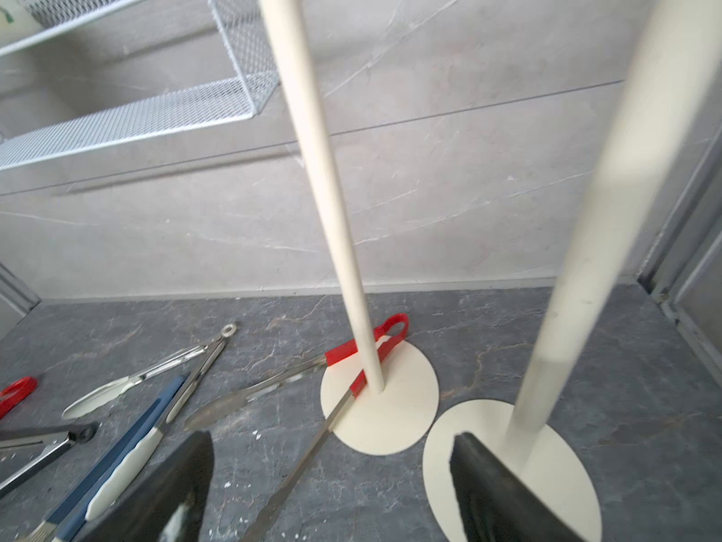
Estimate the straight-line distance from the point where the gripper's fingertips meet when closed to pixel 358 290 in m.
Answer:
0.16

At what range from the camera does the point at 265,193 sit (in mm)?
422

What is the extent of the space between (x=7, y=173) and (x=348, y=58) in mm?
577

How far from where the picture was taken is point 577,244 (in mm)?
131

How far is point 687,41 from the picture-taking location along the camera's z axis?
87 mm

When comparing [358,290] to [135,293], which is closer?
[358,290]

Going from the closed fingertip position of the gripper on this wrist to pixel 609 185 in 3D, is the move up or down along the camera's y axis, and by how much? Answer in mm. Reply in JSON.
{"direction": "up", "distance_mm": 78}

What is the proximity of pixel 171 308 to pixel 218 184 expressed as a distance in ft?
0.84

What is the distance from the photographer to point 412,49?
12.00 inches

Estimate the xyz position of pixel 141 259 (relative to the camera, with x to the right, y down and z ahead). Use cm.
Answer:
(-41.0, -2.0, 53.1)

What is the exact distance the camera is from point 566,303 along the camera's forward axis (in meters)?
0.14

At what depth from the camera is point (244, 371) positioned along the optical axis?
0.41m

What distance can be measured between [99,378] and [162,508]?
0.54 m

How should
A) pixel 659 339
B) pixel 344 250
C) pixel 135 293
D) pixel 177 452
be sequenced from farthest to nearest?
pixel 135 293 → pixel 659 339 → pixel 344 250 → pixel 177 452

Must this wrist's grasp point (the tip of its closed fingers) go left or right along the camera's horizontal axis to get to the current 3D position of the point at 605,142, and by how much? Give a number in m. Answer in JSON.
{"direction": "right", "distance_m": 0.091}

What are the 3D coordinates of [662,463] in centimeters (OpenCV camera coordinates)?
(25.9, 15.5, 28.6)

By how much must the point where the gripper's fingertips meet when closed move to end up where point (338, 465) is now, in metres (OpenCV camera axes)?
(-0.017, 0.139, 0.220)

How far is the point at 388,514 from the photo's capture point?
0.28 m

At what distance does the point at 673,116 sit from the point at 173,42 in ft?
1.35

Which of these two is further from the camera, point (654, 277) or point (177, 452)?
point (654, 277)

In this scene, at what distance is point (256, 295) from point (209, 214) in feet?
0.48

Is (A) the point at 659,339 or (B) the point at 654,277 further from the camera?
(B) the point at 654,277

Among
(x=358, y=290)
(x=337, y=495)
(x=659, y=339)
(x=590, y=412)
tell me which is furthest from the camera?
(x=659, y=339)

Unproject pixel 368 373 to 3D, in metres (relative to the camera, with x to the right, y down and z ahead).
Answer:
(0.007, 0.103, 0.328)

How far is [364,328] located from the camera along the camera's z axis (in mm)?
278

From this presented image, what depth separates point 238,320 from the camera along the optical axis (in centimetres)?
48.2

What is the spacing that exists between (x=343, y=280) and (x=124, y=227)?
46.9cm
